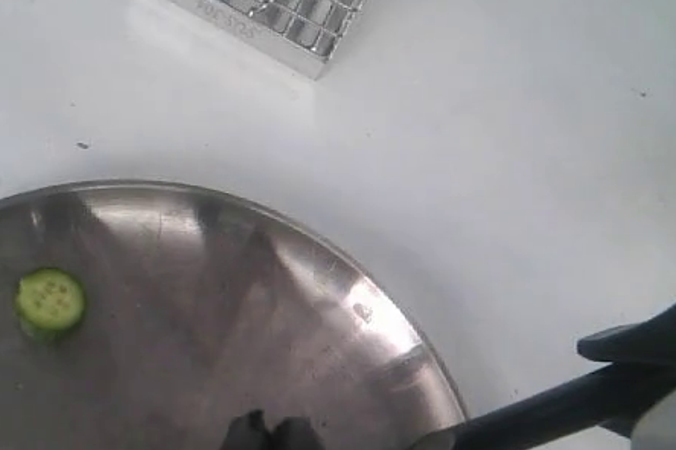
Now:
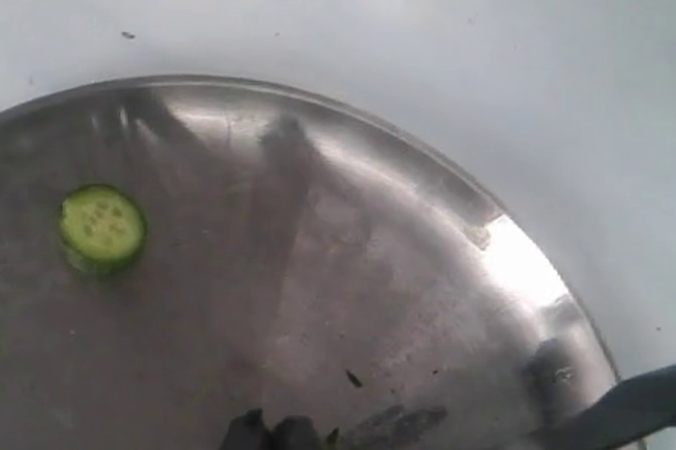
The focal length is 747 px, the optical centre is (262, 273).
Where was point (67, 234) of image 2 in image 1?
[21, 307]
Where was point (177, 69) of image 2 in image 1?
[121, 172]
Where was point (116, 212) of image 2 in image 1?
[62, 289]
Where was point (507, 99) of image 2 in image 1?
[396, 199]
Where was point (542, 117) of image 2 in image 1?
[425, 215]
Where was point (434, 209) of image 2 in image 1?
[326, 287]
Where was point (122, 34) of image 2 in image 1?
[78, 144]
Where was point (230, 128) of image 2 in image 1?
[162, 221]
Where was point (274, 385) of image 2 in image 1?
[189, 433]
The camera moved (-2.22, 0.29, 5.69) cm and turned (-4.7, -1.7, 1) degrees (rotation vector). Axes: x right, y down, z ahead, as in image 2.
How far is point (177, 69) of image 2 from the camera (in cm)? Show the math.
In image 1: (121, 172)
Lens distortion: small
Corrected for the turn = (121, 172) rotated by (4.7, 1.7, -1) degrees = (140, 112)
Disparity in y = 112 - 69 = 43 px
Pixels from centre = 112 - 273 = -161 px
Depth = (focal length × move down - pixels from centre × move ahead) / disparity = (747 × 0.29 - (-161) × 5.69) / 43 = (216.63 - (-916.09)) / 43 = 1132.72 / 43 = 26.3 cm
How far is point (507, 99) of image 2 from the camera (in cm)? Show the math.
In image 1: (396, 199)
Lens distortion: small
Corrected for the turn = (396, 199) rotated by (4.7, 1.7, -1) degrees = (419, 133)
Disparity in x = 419 - 507 = -88 px
Pixels from centre = 419 - 262 = 157 px
Depth = (focal length × move right - pixels from centre × move ahead) / disparity = (747 × (-2.22) - 157 × 5.69) / (-88) = (-1658.34 - 893.33) / (-88) = -2551.67 / (-88) = 29.0 cm
